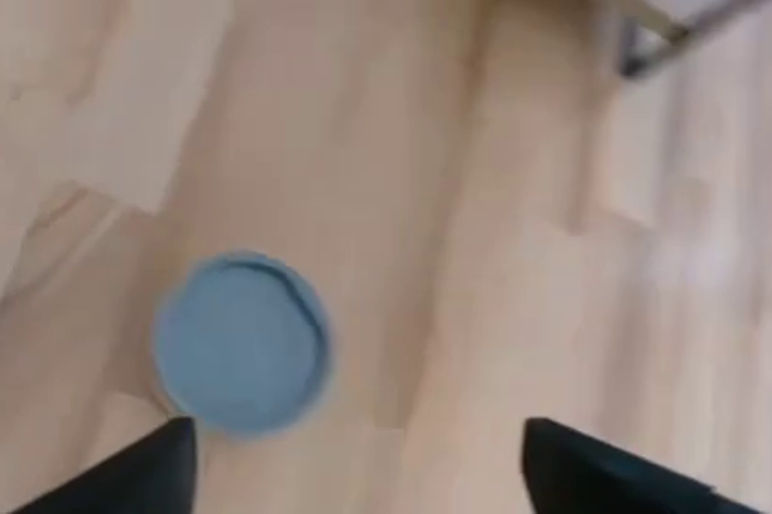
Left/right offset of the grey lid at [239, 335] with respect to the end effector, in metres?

0.036 metres to the left.

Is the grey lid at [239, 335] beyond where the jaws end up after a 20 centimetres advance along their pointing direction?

no

